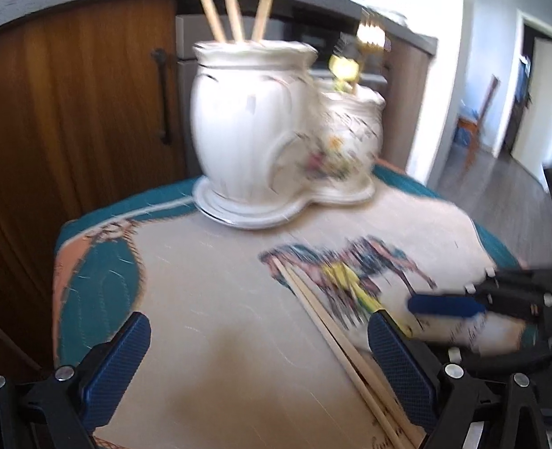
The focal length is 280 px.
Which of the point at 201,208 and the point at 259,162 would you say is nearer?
the point at 259,162

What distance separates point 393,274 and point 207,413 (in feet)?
0.566

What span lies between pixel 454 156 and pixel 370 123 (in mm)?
2650

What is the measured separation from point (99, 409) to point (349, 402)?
0.418 feet

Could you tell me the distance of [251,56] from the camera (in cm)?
14.5

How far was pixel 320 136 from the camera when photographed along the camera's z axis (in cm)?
20.6

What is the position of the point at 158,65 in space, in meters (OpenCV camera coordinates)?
(-0.161, -0.229, 0.316)

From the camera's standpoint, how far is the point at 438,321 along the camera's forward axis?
6.77 inches

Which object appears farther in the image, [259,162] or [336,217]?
[336,217]

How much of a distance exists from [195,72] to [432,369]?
448 millimetres

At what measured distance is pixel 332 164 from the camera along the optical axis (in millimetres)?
226

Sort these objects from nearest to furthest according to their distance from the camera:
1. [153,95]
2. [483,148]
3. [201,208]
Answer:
[201,208] < [153,95] < [483,148]

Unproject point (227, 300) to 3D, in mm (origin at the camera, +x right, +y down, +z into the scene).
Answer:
(-33, 51, 178)

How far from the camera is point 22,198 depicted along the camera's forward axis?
26.6cm

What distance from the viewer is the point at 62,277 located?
17.2 centimetres

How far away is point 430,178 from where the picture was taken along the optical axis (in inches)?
45.97

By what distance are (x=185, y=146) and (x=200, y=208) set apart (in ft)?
0.827

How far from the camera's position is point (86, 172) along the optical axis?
1.080 ft

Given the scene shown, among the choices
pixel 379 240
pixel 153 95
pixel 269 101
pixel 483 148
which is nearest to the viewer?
pixel 269 101

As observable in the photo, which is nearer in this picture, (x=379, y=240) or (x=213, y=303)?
(x=213, y=303)

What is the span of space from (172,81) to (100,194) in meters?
0.205

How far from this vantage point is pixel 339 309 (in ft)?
0.586

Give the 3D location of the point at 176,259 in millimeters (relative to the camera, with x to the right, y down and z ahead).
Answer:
(-76, 26, 201)
